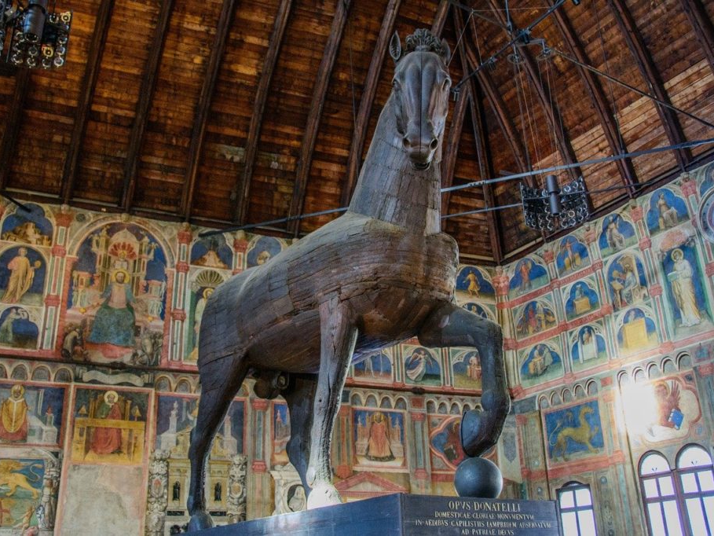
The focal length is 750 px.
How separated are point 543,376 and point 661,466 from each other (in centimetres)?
384

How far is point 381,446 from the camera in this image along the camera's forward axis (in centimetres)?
1765

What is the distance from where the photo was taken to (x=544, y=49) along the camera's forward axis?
14.4 meters

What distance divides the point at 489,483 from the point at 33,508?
12587 mm

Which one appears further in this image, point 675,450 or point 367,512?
point 675,450

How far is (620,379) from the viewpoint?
16245 mm

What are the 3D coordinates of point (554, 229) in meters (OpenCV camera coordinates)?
(4.09, -0.79, 15.67)

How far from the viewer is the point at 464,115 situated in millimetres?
19419

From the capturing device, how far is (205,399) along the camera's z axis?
7010 millimetres

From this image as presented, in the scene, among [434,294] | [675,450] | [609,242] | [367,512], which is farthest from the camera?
[609,242]

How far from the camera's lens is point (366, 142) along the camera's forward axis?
62.2 feet

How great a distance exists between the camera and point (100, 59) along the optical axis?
16.5 meters

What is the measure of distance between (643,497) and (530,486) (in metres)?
3.11

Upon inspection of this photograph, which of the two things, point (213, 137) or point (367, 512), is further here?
point (213, 137)

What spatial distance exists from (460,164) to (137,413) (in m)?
10.3

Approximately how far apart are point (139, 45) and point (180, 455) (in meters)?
9.01

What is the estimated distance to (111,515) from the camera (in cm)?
1498

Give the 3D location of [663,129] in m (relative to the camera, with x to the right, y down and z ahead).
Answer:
(6.56, -2.97, 16.19)

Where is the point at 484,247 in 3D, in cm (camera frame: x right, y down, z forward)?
(344, -56, 2041)

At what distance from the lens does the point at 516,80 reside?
18.3 meters

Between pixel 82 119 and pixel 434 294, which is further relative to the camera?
pixel 82 119

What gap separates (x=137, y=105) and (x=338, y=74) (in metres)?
4.79

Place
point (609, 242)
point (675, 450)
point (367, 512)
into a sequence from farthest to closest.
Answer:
point (609, 242) → point (675, 450) → point (367, 512)
